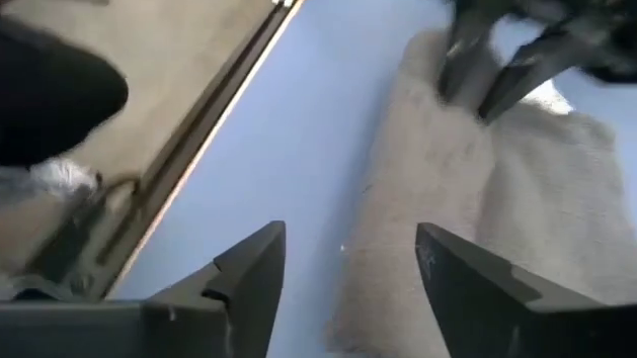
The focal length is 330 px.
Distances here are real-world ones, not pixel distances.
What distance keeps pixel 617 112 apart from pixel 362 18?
0.26 meters

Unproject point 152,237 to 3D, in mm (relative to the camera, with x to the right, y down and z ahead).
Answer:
(-84, 29, 164)

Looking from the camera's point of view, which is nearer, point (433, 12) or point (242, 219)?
point (242, 219)

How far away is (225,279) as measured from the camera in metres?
0.07

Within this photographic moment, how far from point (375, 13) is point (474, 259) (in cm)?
31.1

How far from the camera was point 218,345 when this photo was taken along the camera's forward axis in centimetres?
5.4

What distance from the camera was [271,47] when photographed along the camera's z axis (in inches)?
10.64

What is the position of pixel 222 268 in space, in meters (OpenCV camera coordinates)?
(-0.021, 0.019, 0.070)

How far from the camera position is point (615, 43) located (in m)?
0.20

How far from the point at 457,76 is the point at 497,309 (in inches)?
7.34

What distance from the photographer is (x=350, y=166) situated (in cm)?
21.3

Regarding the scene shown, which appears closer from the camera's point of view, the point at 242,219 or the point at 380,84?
the point at 242,219

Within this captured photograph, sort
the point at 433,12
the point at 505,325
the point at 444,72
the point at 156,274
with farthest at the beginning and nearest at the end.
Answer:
the point at 433,12 > the point at 444,72 > the point at 156,274 > the point at 505,325

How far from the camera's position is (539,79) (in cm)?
21.2

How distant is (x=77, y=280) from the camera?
0.475 feet

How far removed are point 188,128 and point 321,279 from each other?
12.5 cm

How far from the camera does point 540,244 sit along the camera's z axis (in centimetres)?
20.0
